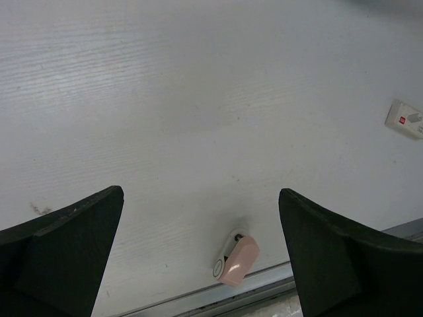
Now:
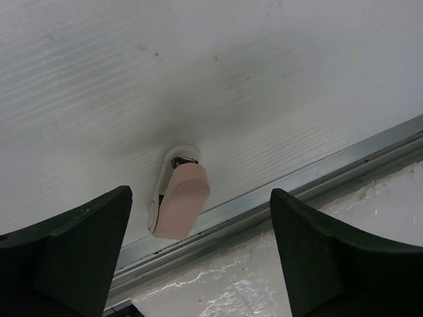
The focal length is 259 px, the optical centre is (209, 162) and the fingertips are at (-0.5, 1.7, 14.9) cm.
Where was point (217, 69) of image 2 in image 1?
[265, 190]
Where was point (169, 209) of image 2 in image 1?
[234, 261]
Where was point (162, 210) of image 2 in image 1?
[228, 264]
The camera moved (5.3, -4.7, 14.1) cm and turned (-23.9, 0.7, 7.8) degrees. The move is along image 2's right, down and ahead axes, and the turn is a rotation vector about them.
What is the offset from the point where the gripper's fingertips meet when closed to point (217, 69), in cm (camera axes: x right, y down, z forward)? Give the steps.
Same point in image 1: (265, 190)
Lens distortion: small
Corrected for the turn = (265, 190) rotated by (23.9, -0.7, -7.8) degrees = (260, 71)
Shift in x = 260 − 217 = 43 px
Pixels from centre = 260 − 209 = 51 px
Depth = (focal length × move right − pixels from centre × move ahead) ÷ shift = (259 × 5.3 − 51 × 14.1) ÷ 43 = (1372.7 − 719.1) ÷ 43 = 653.6 ÷ 43 = 15.2 cm
Right of the camera = (x − centre x) × depth ÷ focal length = (217 − 209) × 15.2 ÷ 259 = 0.5 cm
Down from the camera = (y − centre y) × depth ÷ focal length = (69 − 162) × 15.2 ÷ 259 = -5.5 cm
Offset = (right, down, depth) − fingertips = (0.5, -5.5, 15.2) − (-0.5, 1.7, 14.9) = (1.0, -7.2, 0.3) cm
Between the fingers? no
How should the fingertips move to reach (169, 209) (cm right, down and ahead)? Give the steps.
Same point in image 1: (234, 261)
Lens distortion: small
Corrected for the turn = (234, 261) rotated by (23.9, -0.7, -7.8) degrees = (235, 145)
Shift in x = 235 − 169 = 66 px
Pixels from centre = 235 − 209 = 26 px
Depth = (focal length × move right − pixels from centre × move ahead) ÷ shift = (259 × 5.3 − 26 × 14.1) ÷ 66 = (1372.7 − 366.6) ÷ 66 = 1006.1 ÷ 66 = 15.2 cm
Right of the camera = (x − centre x) × depth ÷ focal length = (169 − 209) × 15.2 ÷ 259 = -2.3 cm
Down from the camera = (y − centre y) × depth ÷ focal length = (209 − 162) × 15.2 ÷ 259 = 2.8 cm
Offset = (right, down, depth) − fingertips = (-2.3, 2.8, 15.2) − (-0.5, 1.7, 14.9) = (-1.8, 1.1, 0.3) cm
Between the fingers? yes
